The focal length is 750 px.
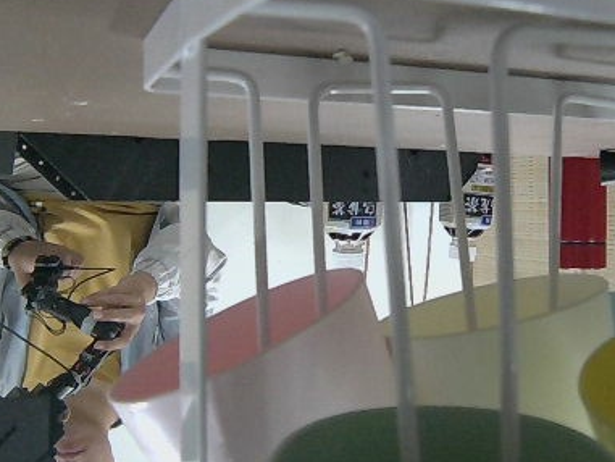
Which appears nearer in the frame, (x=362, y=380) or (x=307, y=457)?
(x=307, y=457)

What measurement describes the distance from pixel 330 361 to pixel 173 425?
4.0 centimetres

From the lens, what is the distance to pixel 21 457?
3.604 feet

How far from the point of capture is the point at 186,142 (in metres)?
0.16

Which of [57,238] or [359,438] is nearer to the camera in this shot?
[359,438]

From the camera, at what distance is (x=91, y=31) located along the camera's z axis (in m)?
0.20

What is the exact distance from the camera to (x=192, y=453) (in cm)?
15.5

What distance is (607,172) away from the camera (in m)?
0.65

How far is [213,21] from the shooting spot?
0.13m

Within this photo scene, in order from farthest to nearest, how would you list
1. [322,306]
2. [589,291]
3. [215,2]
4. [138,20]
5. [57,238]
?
1. [57,238]
2. [589,291]
3. [322,306]
4. [138,20]
5. [215,2]

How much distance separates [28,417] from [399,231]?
1083mm

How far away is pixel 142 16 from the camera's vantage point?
183 millimetres

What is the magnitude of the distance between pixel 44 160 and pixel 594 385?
44.5cm

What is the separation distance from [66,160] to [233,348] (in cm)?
36.0

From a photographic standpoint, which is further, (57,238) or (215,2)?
(57,238)

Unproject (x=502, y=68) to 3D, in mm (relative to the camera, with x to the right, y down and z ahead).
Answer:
(37, -30, 137)

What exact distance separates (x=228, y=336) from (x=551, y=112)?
0.452 feet

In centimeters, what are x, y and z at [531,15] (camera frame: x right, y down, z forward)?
(5.0, -4.9, 16.3)

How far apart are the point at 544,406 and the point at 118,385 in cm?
11.5

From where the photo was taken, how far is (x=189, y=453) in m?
0.16

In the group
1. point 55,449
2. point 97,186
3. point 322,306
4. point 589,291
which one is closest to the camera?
point 322,306

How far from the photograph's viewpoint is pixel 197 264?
153 millimetres

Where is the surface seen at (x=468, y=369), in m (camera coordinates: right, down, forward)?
(0.045, 0.039, 0.211)
